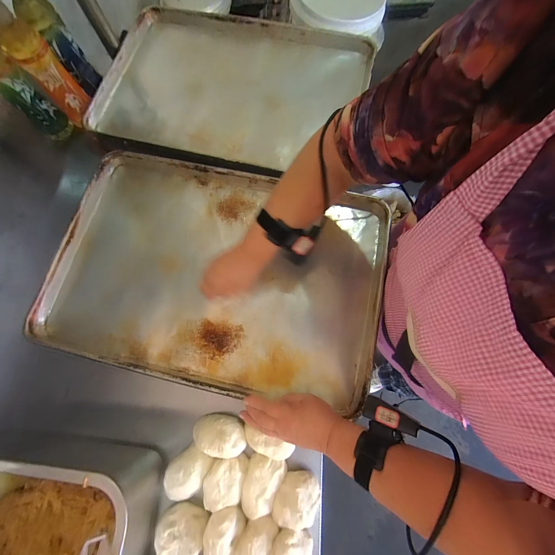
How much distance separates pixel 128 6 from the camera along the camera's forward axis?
40.39 inches

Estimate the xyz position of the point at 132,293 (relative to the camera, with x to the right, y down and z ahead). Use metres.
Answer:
(-0.270, 0.030, 0.475)

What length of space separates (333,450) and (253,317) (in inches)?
9.21

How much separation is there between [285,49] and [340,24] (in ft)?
1.132

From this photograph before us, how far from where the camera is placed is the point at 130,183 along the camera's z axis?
540 mm

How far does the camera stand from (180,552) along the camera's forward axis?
0.378 meters

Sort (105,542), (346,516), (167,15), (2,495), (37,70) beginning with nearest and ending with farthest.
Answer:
(105,542) → (2,495) → (37,70) → (167,15) → (346,516)

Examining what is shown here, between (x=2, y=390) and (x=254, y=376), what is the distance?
501 millimetres

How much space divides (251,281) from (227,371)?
0.163 m

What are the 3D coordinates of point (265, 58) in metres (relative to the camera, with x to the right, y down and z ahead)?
(-0.028, -0.523, 0.612)

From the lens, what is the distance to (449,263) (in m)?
0.235

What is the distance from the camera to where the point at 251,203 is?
1.718 feet

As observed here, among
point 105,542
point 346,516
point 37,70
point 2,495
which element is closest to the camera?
point 105,542

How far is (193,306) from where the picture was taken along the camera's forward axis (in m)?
0.468

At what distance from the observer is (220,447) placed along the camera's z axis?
0.403 meters

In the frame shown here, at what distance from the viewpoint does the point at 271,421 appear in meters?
0.377

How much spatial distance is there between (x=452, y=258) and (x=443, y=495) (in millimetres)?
242

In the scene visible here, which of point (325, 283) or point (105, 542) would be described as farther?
point (325, 283)

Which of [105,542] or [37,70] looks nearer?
[105,542]

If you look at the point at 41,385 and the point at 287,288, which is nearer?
the point at 287,288

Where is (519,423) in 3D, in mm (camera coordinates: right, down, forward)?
(186, 112, 196)

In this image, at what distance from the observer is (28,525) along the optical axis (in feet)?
1.251

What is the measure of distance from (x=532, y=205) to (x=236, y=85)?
67.0 cm
